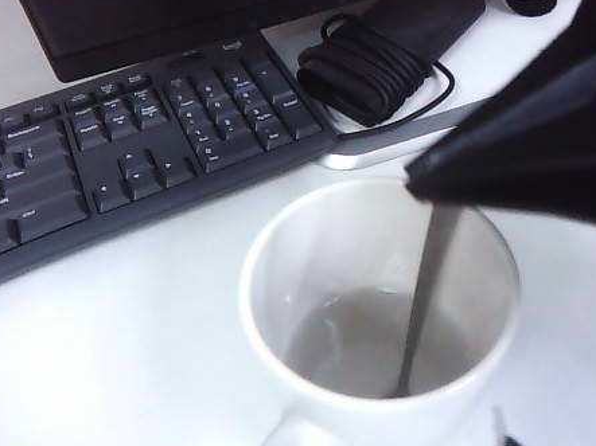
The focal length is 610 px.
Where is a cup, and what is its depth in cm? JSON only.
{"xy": [330, 270], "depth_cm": 23.4}
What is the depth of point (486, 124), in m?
0.167
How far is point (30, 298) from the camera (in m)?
0.336
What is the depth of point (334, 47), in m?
0.414
